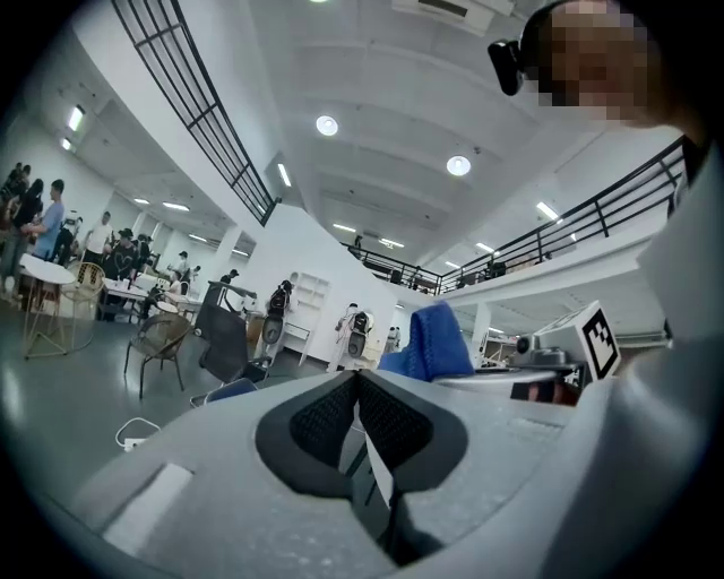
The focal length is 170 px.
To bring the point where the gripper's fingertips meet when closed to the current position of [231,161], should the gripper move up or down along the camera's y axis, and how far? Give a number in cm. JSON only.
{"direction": "up", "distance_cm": 250.3}

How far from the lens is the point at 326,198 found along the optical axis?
7.206 metres

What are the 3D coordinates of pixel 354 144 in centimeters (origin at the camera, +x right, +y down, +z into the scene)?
(-23.9, -456.4, 446.1)

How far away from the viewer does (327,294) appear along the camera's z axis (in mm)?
3965

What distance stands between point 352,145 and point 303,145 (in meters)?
1.548

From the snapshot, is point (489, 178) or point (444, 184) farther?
point (444, 184)

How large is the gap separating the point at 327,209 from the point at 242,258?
454.7 centimetres

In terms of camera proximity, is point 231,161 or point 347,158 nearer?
point 231,161

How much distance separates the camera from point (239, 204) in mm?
3037

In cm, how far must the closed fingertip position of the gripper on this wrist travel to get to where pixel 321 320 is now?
397.3

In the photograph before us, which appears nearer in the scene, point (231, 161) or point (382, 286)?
point (231, 161)

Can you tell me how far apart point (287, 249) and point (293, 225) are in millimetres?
722

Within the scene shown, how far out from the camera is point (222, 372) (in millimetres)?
1040

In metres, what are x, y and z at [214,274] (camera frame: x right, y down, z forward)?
(-3.165, -0.291, 2.977)

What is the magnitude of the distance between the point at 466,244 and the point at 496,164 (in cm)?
374.4

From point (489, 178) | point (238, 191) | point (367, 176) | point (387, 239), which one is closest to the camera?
point (238, 191)

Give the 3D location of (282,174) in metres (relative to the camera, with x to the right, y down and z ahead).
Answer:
(-3.152, -4.473, 5.644)

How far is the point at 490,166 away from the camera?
3553 millimetres

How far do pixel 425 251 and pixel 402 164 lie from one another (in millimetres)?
4628

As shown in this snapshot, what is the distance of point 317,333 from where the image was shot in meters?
3.833

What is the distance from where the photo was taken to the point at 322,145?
468.5cm

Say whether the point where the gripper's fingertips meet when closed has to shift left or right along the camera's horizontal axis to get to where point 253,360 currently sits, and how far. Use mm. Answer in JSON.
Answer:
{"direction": "left", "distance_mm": 871}

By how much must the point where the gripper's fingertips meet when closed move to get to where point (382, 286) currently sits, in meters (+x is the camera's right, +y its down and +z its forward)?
(0.512, -0.082, 4.134)

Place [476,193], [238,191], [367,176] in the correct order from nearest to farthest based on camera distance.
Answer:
[238,191], [476,193], [367,176]

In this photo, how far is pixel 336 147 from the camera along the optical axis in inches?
185.09

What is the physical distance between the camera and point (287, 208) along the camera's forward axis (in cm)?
442.2

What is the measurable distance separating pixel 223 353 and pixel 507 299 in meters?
4.440
